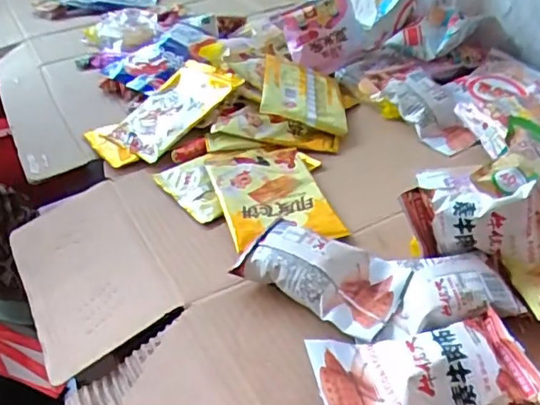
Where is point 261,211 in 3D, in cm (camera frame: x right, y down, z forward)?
(-0.8, 0.9, 52.7)

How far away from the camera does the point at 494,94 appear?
2.127 ft

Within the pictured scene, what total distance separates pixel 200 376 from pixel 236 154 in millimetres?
276

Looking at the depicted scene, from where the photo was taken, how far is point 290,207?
1.747 ft

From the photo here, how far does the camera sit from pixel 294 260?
16.69 inches

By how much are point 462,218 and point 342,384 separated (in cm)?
15.6

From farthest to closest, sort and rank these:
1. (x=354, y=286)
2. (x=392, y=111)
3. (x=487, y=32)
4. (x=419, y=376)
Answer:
1. (x=487, y=32)
2. (x=392, y=111)
3. (x=354, y=286)
4. (x=419, y=376)

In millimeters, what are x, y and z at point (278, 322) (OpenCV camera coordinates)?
(7, 93, 427)

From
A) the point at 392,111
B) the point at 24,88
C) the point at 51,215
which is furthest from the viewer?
the point at 24,88

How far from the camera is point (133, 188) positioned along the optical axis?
23.09 inches

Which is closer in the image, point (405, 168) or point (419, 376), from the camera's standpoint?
point (419, 376)

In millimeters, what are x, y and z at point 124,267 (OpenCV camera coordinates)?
(-133, 60, 504)

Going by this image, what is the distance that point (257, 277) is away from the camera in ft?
1.435

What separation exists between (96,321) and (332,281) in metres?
0.203

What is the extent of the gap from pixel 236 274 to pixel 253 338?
0.056 meters

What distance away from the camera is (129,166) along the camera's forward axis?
0.615 m

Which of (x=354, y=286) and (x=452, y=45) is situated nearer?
(x=354, y=286)

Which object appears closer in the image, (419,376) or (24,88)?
(419,376)

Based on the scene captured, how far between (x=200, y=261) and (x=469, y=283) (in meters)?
0.223

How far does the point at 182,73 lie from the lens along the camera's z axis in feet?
2.328

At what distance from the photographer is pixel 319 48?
0.744 metres

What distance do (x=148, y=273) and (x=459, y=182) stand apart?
0.969 ft

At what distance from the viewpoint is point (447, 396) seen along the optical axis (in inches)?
13.88
